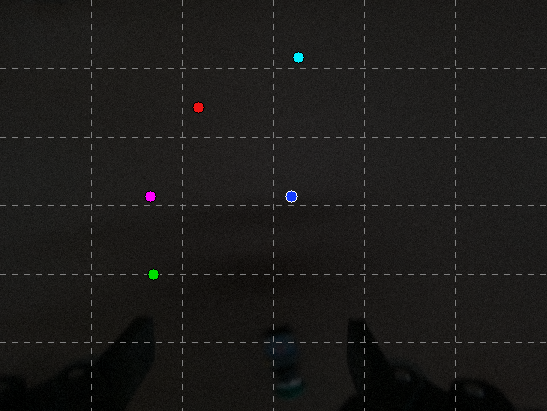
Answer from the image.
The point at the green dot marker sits 0.419 m from the camera.
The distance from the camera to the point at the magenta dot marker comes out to 0.410 m.
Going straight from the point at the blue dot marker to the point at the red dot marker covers 0.156 m.
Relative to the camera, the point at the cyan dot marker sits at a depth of 0.389 m.
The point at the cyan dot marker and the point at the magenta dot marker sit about 0.245 m from each other.
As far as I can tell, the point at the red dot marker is 0.399 m from the camera.
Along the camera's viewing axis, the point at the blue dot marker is 0.404 m out.
